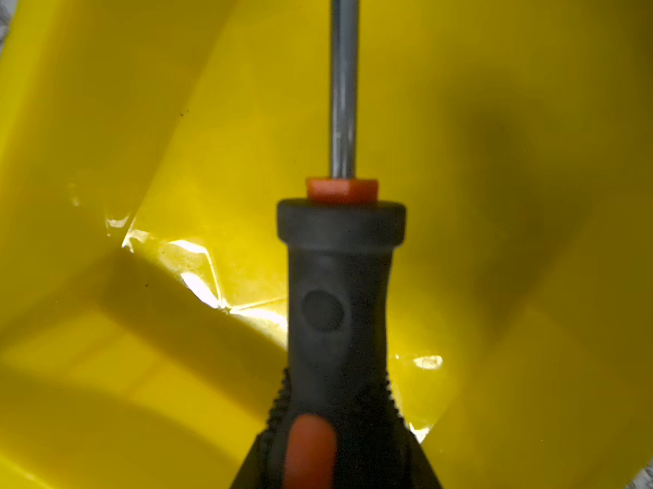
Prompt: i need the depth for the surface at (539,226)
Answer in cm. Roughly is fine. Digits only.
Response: 15

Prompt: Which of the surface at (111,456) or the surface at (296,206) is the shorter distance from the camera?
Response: surface at (296,206)

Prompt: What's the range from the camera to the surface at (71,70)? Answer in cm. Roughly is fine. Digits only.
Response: 10

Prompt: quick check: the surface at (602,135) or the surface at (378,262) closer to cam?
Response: surface at (378,262)

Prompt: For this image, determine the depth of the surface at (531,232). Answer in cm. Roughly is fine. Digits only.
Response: 15

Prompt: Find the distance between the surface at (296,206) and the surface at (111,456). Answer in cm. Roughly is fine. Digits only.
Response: 11

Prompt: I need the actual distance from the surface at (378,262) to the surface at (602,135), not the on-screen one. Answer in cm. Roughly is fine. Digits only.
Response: 12

